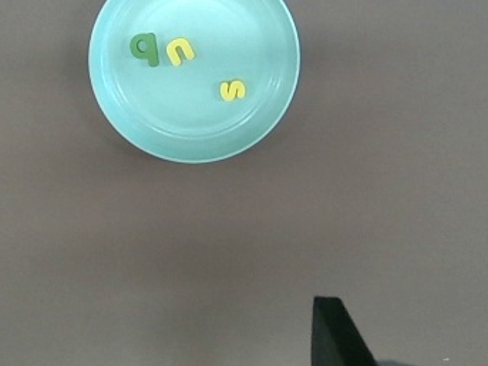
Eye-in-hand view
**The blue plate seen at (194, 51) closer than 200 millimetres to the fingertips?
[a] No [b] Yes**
a

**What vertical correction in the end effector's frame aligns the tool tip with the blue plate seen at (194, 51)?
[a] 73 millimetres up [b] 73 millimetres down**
a

